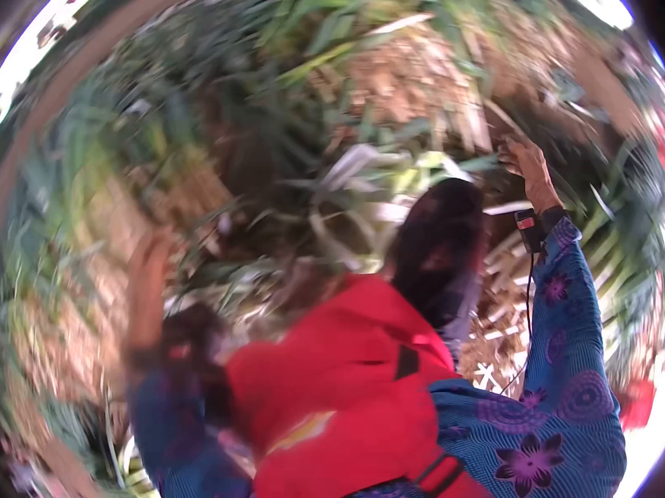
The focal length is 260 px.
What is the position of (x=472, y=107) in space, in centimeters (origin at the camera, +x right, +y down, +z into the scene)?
(52.9, -53.7, 75.5)

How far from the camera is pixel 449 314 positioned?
14.32 inches

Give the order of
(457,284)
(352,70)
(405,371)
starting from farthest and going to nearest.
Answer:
(352,70) > (457,284) > (405,371)

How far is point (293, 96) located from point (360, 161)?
0.339 metres

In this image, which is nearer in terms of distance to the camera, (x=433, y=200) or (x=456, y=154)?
(x=433, y=200)

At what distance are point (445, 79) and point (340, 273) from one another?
73.3cm

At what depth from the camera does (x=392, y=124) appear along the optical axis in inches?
28.09

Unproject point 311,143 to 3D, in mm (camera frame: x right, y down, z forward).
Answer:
(-61, -316, 719)

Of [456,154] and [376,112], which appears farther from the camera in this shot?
[456,154]

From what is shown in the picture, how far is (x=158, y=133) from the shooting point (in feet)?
2.203

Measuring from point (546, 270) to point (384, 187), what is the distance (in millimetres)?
471

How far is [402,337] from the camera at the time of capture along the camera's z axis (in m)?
0.345

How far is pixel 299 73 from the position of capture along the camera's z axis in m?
0.707

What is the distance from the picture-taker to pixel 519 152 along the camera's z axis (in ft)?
1.137

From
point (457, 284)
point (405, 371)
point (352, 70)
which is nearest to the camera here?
point (405, 371)

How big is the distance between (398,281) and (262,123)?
696 mm

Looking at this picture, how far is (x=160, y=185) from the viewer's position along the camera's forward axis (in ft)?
2.068

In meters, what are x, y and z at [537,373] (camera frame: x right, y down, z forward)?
(0.330, 0.192, 0.272)

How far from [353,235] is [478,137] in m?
0.651

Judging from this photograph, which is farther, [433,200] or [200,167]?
[200,167]

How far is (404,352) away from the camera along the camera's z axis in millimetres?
327

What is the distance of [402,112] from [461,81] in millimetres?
243

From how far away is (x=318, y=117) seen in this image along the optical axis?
0.709 meters
